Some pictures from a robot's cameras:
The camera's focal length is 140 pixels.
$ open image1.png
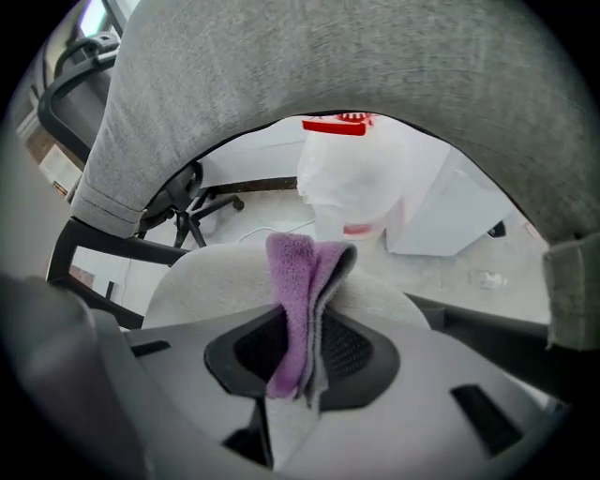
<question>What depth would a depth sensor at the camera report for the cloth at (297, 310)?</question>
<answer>roughly 8.8 cm</answer>
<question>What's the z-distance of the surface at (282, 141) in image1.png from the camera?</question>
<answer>roughly 59.4 cm</answer>
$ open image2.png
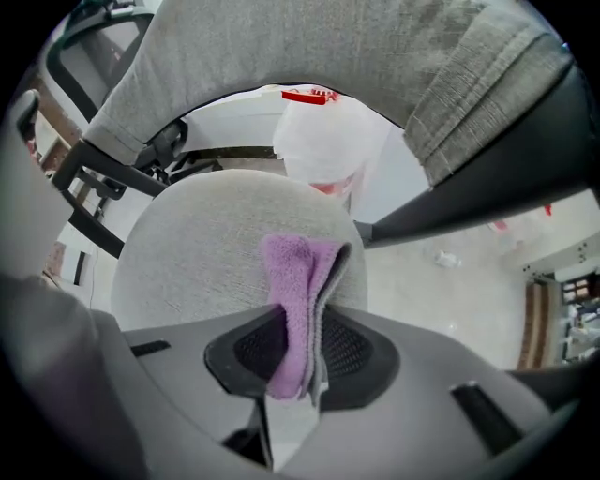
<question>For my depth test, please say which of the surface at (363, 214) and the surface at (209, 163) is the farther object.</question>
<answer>the surface at (209, 163)</answer>
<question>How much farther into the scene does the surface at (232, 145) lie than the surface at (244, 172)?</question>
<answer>roughly 58.4 cm</answer>
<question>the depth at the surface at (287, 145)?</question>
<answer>roughly 33.5 cm</answer>
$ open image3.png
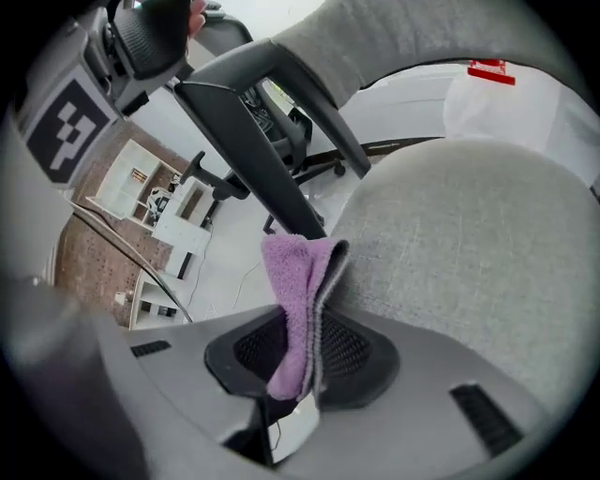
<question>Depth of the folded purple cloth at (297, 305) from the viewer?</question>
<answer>roughly 9.0 cm</answer>
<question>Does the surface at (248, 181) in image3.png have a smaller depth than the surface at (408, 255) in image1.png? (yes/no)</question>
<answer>yes</answer>
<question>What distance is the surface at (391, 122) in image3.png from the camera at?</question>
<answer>roughly 53.3 cm</answer>
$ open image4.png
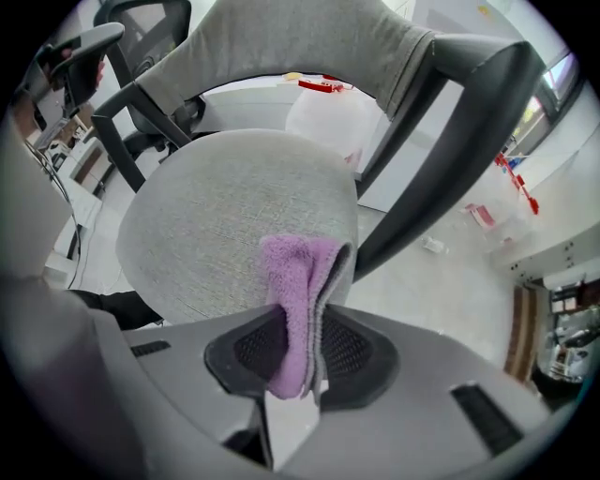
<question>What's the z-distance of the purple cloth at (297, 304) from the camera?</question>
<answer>roughly 9.3 cm</answer>
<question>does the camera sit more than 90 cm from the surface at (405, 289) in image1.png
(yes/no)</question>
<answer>no</answer>
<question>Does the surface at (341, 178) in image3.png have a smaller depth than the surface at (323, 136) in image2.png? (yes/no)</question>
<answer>no</answer>
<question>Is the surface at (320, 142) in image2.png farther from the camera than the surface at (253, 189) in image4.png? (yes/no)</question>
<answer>yes</answer>
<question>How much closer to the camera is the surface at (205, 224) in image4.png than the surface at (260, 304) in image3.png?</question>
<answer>71.3 cm</answer>
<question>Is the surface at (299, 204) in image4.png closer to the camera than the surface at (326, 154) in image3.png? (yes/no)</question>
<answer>yes</answer>
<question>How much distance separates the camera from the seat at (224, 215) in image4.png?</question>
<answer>roughly 15.1 cm</answer>
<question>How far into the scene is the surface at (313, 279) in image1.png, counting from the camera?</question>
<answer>roughly 9.4 cm</answer>
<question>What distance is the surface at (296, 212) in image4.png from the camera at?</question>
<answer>roughly 15.2 cm</answer>
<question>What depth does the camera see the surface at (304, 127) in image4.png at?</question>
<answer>roughly 38.6 cm</answer>
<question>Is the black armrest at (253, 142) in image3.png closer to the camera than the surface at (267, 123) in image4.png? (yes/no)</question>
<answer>yes</answer>
